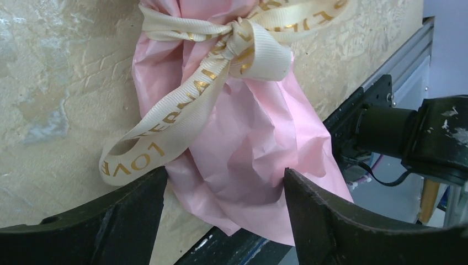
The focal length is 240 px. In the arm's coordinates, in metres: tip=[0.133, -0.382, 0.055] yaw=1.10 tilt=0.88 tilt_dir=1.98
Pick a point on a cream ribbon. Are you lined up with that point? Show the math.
Cream ribbon: at (249, 55)
Going straight down, the gripper lands at: (224, 173)
Error right in the image ≈ -0.015 m (measured in the arm's xy plane; from this camera angle, the point appears right of the landing spot)
Error up in the image ≈ 0.067 m
Image right, in the arm's axes = (cos(yaw), sin(yaw)) = (cos(1.10), sin(1.10)) = (0.454, 0.891)
Image up, in the arm's axes = (-sin(yaw), cos(yaw)) = (-0.891, 0.454)
Move = error right * image right + error up * image up = -0.015 * (0.454, 0.891) + 0.067 * (-0.891, 0.454) = (-0.067, 0.017) m
Goal = tip + move = (0.133, -0.382) + (-0.067, 0.017) = (0.066, -0.365) m
Distance to move = sqrt((-0.067)^2 + 0.017^2) = 0.069 m
Lined up (within 0.02 m)? 0.069 >= 0.02, so no
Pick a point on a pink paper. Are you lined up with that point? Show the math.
Pink paper: at (265, 135)
Going straight down, the gripper lands at: (224, 173)
Error right in the image ≈ 0.007 m
Error up in the image ≈ 0.028 m
Image right, in the arm's axes = (cos(yaw), sin(yaw)) = (cos(1.10), sin(1.10)) = (0.454, 0.891)
Image up, in the arm's axes = (-sin(yaw), cos(yaw)) = (-0.891, 0.454)
Move = error right * image right + error up * image up = 0.007 * (0.454, 0.891) + 0.028 * (-0.891, 0.454) = (-0.022, 0.019) m
Goal = tip + move = (0.133, -0.382) + (-0.022, 0.019) = (0.111, -0.363) m
Distance to move = sqrt((-0.022)^2 + 0.019^2) = 0.029 m
Lined up (within 0.02 m)? 0.029 >= 0.02, so no
